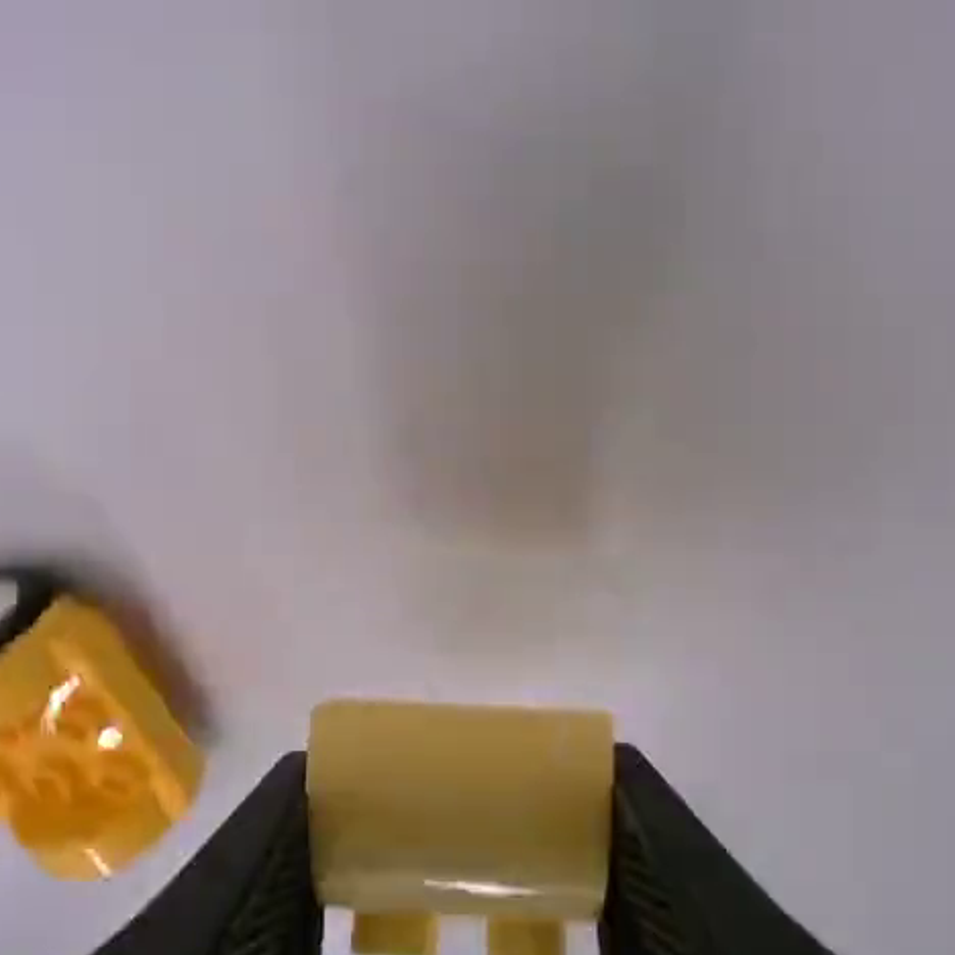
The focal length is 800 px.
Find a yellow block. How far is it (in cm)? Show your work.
Pixel: (462, 802)
Edges: (454, 915), (463, 707)
Apparent size = √((463 - 454)² + (915 - 707)²) = 208 px
Actual size ≈ 2.1 cm
Distance = focal length × actual size / apparent size = 800 × 2.1 / 208 = 8.1 cm
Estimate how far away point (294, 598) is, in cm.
14.9
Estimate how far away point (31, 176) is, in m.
0.109
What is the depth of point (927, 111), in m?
0.088
